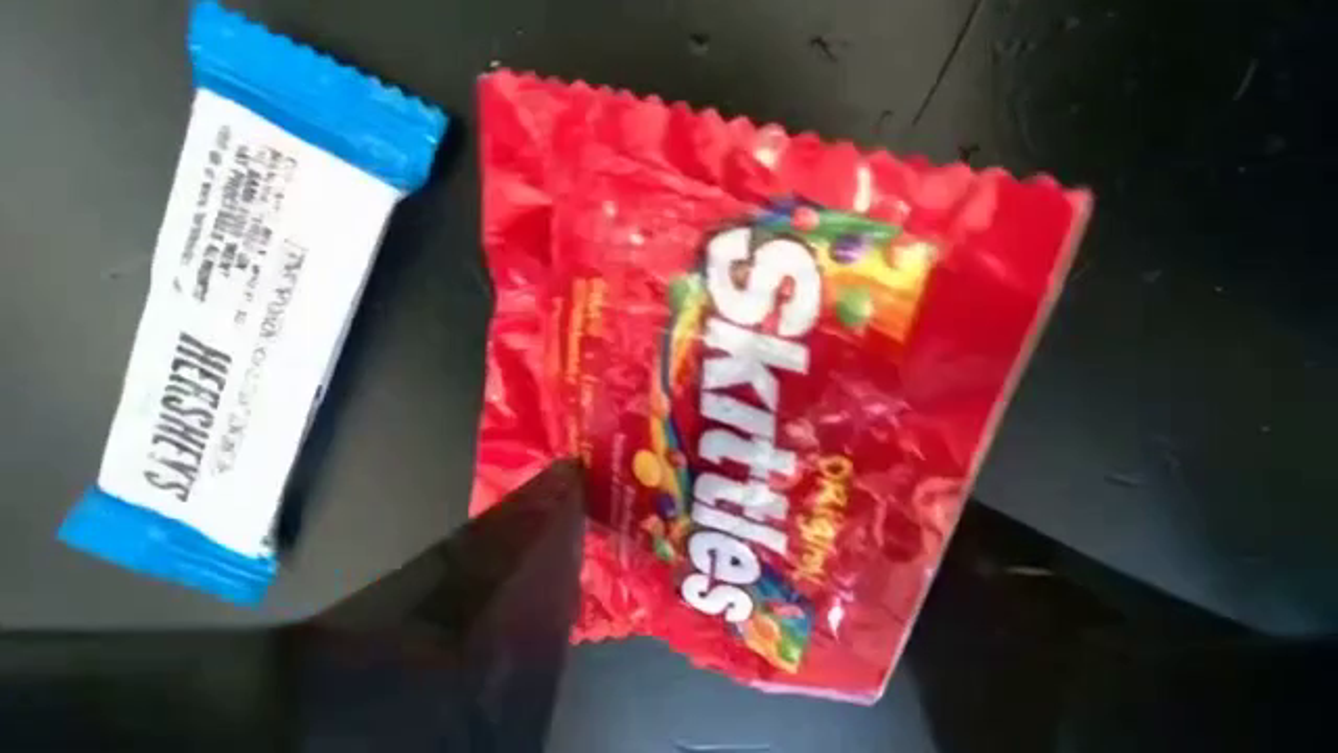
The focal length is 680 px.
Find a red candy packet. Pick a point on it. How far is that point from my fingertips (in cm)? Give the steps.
Where the fingertips would meet: pixel (731, 488), depth: about 10.9 cm
Red candy packet: pixel (778, 291), depth: about 6.8 cm
Forward = object depth - fingertip depth = 6.8 - 10.9 = -4.1 cm
Right of the fingertips: about 0.1 cm
Down from the fingertips: about -2.7 cm
Total distance = sqrt(forward^2 + right^2 + down^2) = sqrt((-4.1)^2 + 0.1^2 + (-2.7)^2) = 4.9 cm
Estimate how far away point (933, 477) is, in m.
0.070
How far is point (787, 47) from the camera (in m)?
0.095
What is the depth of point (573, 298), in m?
0.079
